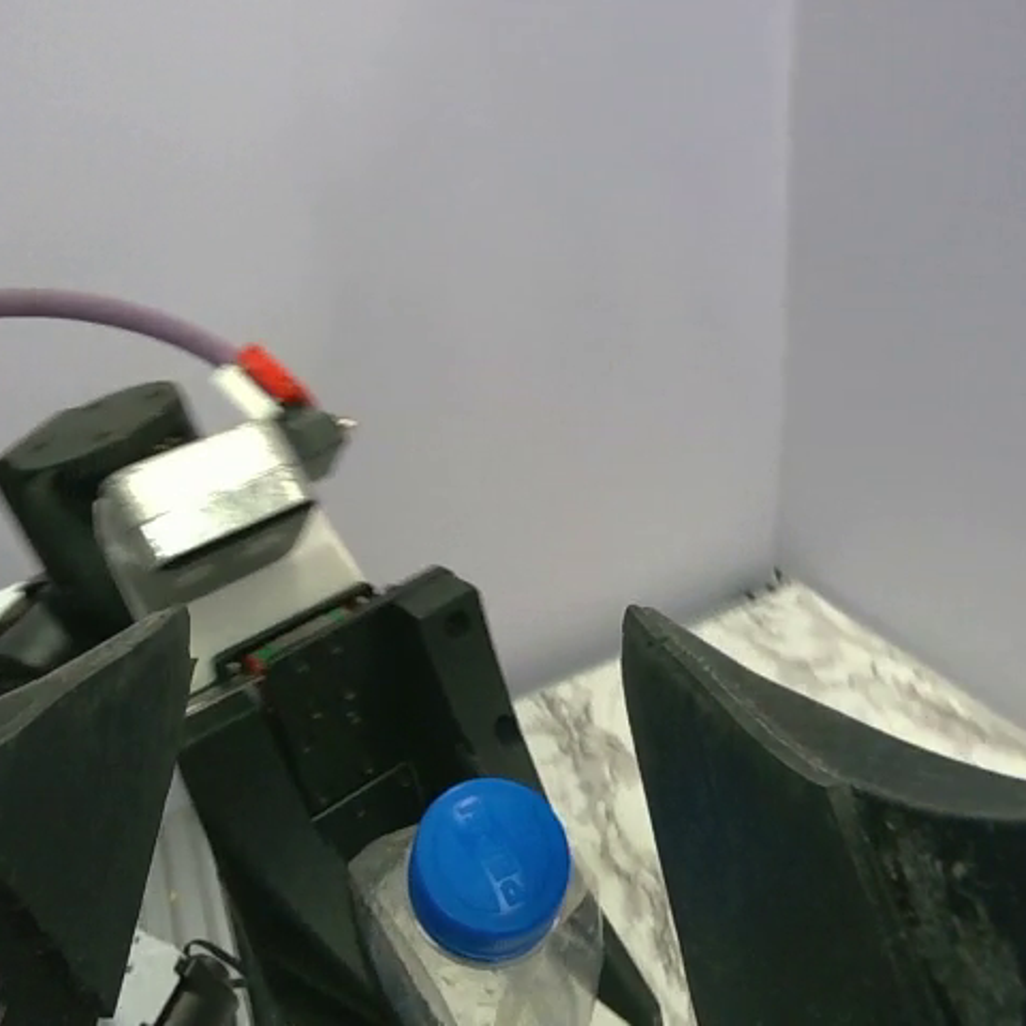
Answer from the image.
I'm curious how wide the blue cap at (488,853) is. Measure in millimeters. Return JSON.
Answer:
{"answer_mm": 28}
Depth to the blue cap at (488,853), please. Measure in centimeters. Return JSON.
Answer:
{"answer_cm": 15.3}
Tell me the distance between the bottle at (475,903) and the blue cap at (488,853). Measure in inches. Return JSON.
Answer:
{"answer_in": 0.3}
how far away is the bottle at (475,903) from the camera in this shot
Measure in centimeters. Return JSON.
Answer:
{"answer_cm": 14.9}
